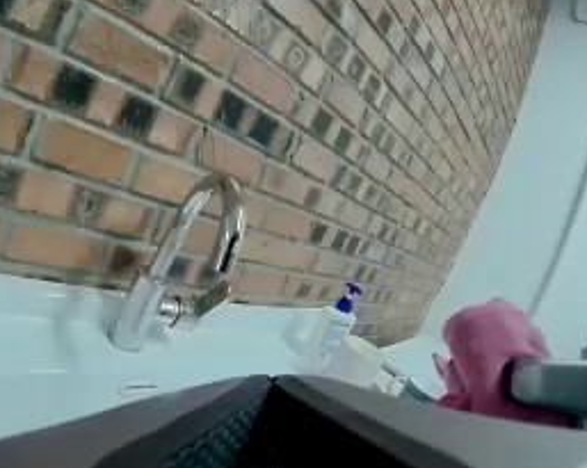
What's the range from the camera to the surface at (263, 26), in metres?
0.421

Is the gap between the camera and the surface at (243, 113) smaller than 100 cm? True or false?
true

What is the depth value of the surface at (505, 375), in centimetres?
17.5

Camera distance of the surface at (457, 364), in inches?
7.8

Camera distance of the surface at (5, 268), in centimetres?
32.9

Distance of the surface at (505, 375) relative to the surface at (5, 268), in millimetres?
483

